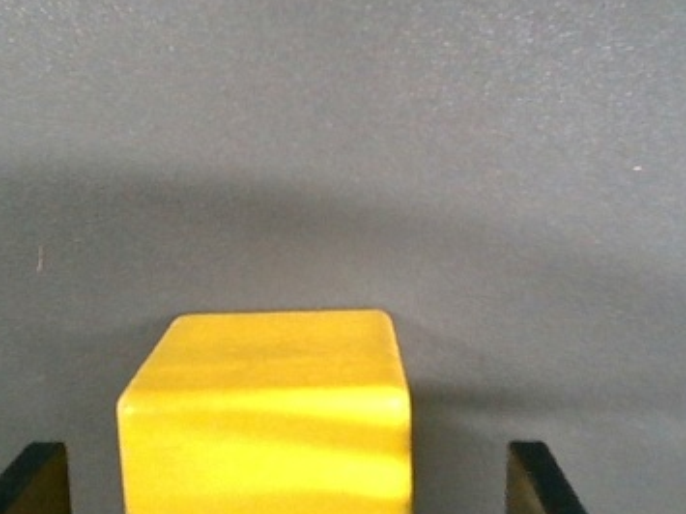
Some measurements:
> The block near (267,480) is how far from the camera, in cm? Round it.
13 cm.
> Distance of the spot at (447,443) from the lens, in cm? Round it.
18 cm.
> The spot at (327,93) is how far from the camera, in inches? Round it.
7 in.
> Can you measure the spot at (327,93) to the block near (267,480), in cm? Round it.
8 cm.
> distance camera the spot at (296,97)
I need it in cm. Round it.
17 cm.
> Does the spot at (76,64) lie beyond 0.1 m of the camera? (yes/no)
Yes.
